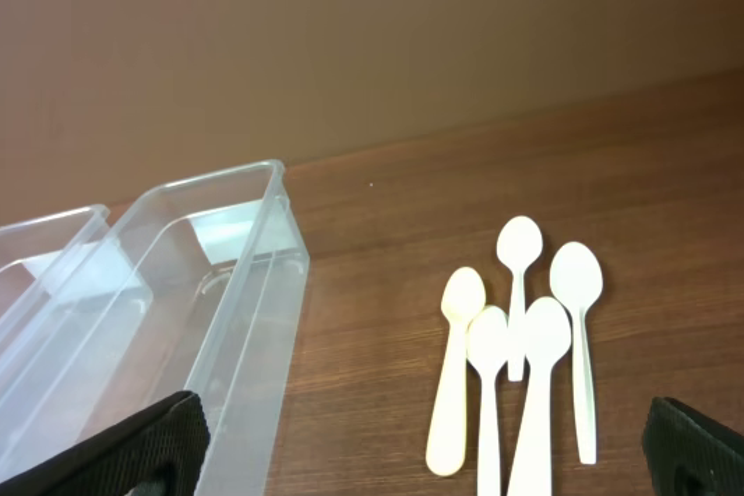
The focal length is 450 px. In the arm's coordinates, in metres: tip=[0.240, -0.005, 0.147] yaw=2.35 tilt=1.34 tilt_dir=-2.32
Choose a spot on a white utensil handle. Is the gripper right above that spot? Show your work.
White utensil handle: at (445, 449)
Spot straight below the gripper: below the image
Error right in the image ~ -0.019 m
Error up in the image ~ 0.079 m
Image right, in the arm's axes = (cos(yaw), sin(yaw)) = (cos(2.35), sin(2.35)) = (-0.703, 0.711)
Image up, in the arm's axes = (-sin(yaw), cos(yaw)) = (-0.711, -0.703)
Move = error right * image right + error up * image up = -0.019 * (-0.703, 0.711) + 0.079 * (-0.711, -0.703) = (-0.043, -0.069) m
Goal = tip + move = (0.240, -0.005) + (-0.043, -0.069) = (0.197, -0.074) m
Length of the move = sqrt((-0.043)**2 + (-0.069)**2) = 0.081 m
Lined up (within 0.02 m)? 0.081 >= 0.02, so no
